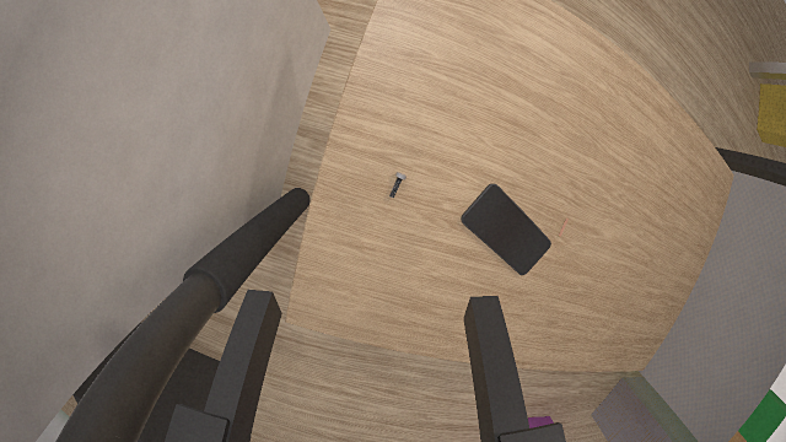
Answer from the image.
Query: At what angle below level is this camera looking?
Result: 73 deg
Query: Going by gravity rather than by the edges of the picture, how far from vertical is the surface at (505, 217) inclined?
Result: 90 deg
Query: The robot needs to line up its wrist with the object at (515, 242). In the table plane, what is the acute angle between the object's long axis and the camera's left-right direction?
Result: 40 deg
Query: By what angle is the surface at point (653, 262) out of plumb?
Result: 90 deg
